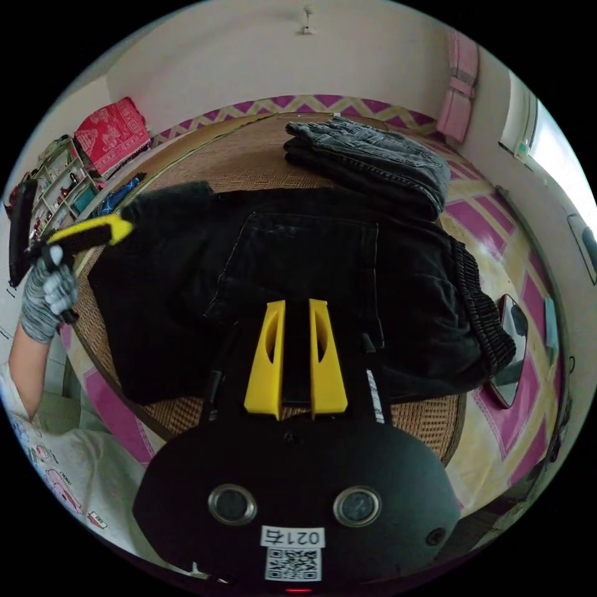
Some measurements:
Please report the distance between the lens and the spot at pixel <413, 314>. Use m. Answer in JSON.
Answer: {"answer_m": 0.180}
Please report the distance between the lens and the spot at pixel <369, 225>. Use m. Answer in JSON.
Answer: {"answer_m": 0.242}
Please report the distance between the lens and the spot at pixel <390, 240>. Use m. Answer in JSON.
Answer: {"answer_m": 0.226}
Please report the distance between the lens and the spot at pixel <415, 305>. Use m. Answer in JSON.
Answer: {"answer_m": 0.183}
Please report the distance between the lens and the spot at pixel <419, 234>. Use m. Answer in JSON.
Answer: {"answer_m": 0.223}
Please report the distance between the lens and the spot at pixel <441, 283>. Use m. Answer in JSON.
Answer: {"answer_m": 0.180}
